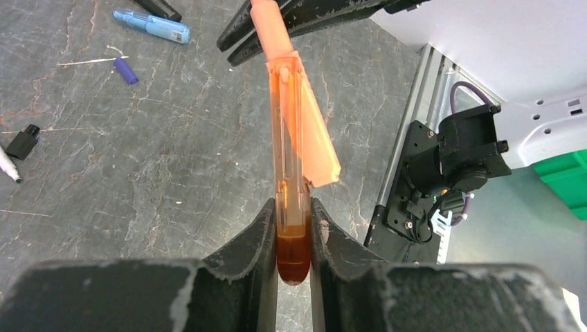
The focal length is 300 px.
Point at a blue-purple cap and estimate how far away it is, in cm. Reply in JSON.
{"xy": [121, 66], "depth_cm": 33.8}
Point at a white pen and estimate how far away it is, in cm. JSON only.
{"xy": [7, 166], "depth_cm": 26.7}
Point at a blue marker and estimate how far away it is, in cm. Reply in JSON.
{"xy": [172, 30], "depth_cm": 36.5}
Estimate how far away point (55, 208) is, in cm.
27.6
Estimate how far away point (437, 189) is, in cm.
41.8
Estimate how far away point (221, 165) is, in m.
0.352
